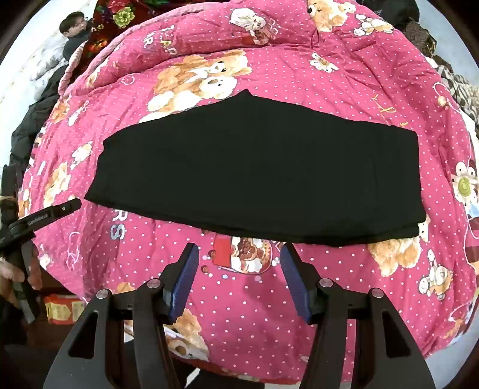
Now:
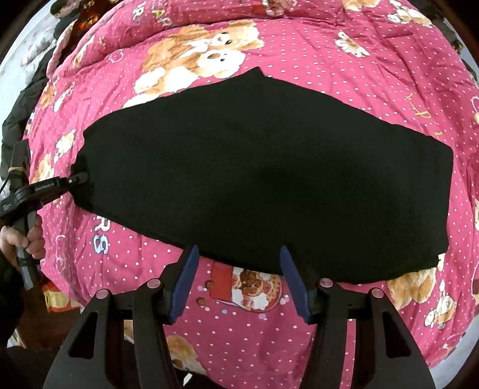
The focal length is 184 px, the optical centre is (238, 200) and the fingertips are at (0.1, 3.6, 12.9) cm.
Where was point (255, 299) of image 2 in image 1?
[251, 263]
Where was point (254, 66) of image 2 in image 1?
[244, 88]
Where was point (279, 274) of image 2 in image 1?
[269, 240]
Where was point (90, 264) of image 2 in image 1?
[105, 252]
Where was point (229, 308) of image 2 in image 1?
[229, 273]
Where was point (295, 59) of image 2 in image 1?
[276, 81]
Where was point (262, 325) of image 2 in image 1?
[258, 287]
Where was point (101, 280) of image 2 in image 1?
[114, 265]
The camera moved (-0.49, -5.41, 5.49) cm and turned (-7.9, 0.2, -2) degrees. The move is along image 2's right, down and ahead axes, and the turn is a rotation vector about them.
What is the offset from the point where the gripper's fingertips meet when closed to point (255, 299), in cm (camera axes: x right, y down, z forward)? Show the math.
Match in image 1: (251, 263)
Lens distortion: too large to triangulate
Estimated depth ≈ 16.9 cm
Right of the camera ≈ 1.8 cm
Down from the camera ≈ 10.2 cm
Offset = (right, down, depth) - fingertips = (1.8, 10.2, 16.9) - (0.1, 3.6, 12.9) = (1.7, 6.6, 4.0) cm
Would the fingertips close on that exact spot? no
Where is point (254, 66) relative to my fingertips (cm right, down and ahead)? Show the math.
Match in image 1: (244, 88)
Lens distortion: too large to triangulate
Estimated depth ≈ 21.0 cm
Right of the camera ≈ 2.3 cm
Down from the camera ≈ -19.1 cm
Offset = (right, down, depth) - fingertips = (2.3, -19.1, 21.0) - (0.1, 3.6, 12.9) = (2.2, -22.7, 8.1) cm
Would the fingertips close on that exact spot? no
